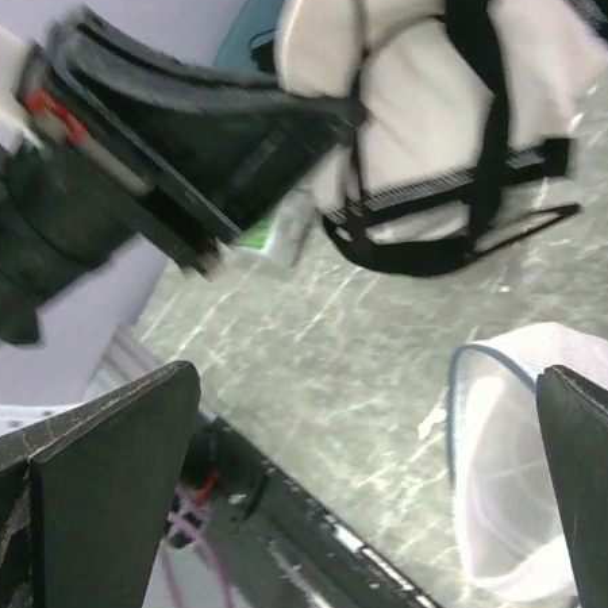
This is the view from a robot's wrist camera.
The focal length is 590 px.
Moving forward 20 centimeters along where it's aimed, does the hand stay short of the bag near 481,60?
no
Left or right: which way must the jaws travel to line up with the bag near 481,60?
right
